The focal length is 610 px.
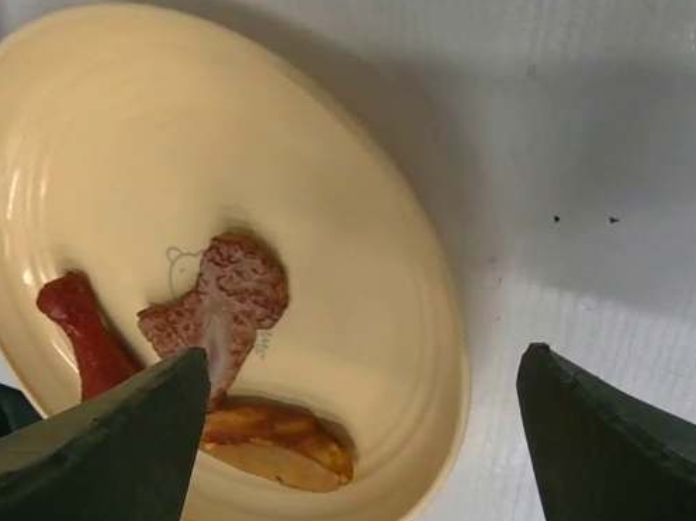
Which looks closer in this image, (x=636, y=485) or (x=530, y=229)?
(x=636, y=485)

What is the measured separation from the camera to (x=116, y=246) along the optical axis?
0.757ft

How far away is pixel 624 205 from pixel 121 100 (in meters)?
0.154

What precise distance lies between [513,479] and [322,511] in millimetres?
73

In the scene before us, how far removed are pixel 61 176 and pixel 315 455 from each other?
136mm

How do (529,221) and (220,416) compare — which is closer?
(529,221)

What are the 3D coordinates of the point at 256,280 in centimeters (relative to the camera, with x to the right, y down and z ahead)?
(-3.0, 0.7, 20.0)

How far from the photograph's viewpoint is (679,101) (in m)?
0.140

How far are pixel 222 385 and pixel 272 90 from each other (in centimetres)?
11.3

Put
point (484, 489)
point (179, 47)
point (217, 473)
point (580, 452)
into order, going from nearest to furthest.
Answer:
point (580, 452) → point (179, 47) → point (484, 489) → point (217, 473)

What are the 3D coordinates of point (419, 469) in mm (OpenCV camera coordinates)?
(23, 68, 194)

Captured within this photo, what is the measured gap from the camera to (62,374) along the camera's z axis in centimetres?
26.0

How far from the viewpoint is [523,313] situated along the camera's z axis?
0.586 ft

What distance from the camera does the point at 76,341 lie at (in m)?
0.242

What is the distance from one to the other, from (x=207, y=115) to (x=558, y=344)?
126 mm

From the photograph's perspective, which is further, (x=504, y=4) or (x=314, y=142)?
(x=314, y=142)

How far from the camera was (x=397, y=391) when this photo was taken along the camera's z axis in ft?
0.663

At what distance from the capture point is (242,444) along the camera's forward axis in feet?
0.740

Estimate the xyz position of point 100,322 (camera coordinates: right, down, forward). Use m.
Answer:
(-0.098, 0.025, 0.244)

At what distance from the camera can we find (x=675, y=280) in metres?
0.156

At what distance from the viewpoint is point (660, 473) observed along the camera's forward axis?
0.075m

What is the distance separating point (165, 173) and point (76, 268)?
0.070 meters

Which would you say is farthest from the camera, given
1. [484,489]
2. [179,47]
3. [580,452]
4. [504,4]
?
[484,489]
